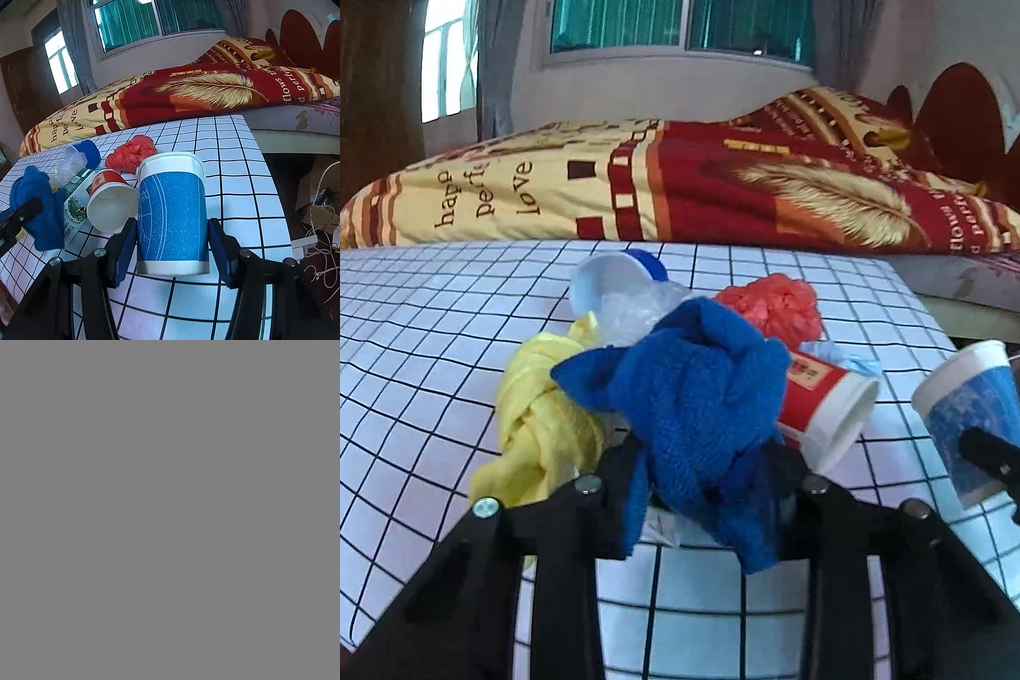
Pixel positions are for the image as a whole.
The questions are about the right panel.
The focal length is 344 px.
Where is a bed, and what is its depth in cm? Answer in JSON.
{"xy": [653, 191], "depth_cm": 47.2}
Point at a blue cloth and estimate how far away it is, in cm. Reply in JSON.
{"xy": [704, 399], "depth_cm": 11.2}
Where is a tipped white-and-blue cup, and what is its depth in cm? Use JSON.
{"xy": [614, 281], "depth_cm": 26.1}
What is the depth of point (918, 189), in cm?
52.1
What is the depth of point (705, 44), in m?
1.431
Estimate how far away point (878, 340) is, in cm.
31.8
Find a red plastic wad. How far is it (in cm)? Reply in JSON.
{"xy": [778, 309], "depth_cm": 27.5}
